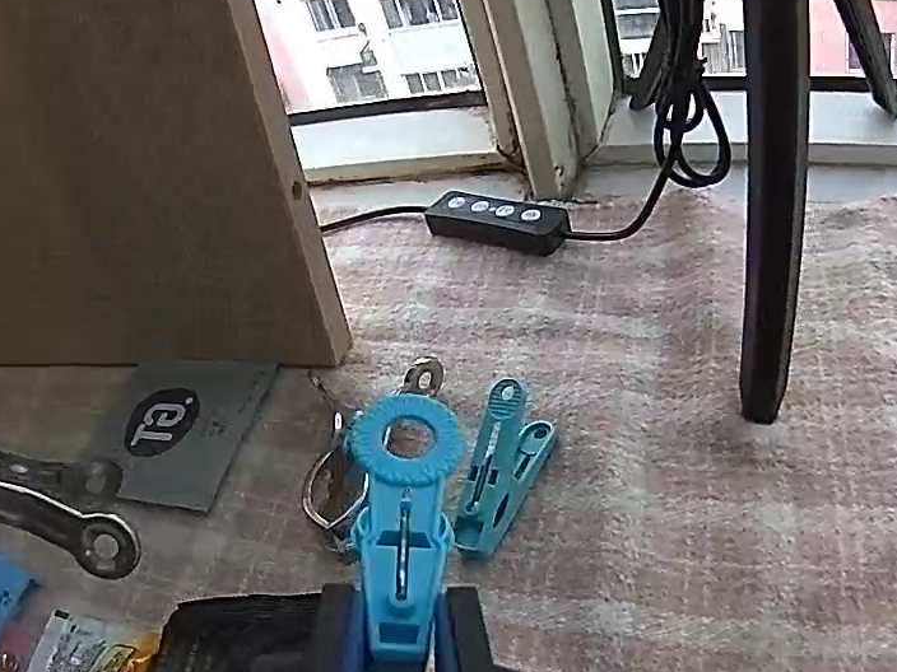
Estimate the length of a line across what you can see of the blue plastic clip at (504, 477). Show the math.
Physical size ≈ 5.3 cm
Edges: (482, 558), (527, 399)
Size in the image = sqrt((527 - 482)^2 + (558 - 399)^2) = 165 px
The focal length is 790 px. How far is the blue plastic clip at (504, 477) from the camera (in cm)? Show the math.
Distance = focal length * physical size / size in the image = 790 * 5.3 / 165 = 25.4 cm
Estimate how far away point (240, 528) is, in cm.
27.7
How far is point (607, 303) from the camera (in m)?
0.300
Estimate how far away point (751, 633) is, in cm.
19.7
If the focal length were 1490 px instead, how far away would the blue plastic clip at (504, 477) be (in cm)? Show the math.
Distance = focal length * physical size / size in the image = 1490 * 5.3 / 165 = 47.9 cm
